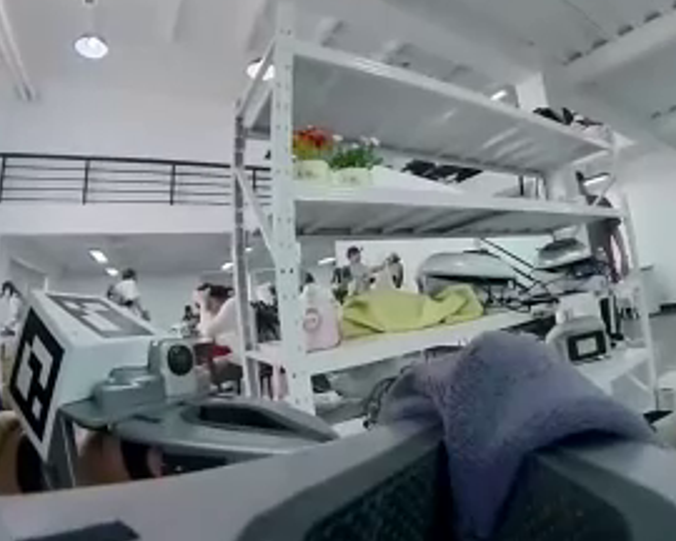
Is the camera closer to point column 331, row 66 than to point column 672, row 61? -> Yes.
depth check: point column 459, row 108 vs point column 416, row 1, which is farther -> Point column 416, row 1.
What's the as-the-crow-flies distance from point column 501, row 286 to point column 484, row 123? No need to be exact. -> Approximately 0.8 m.
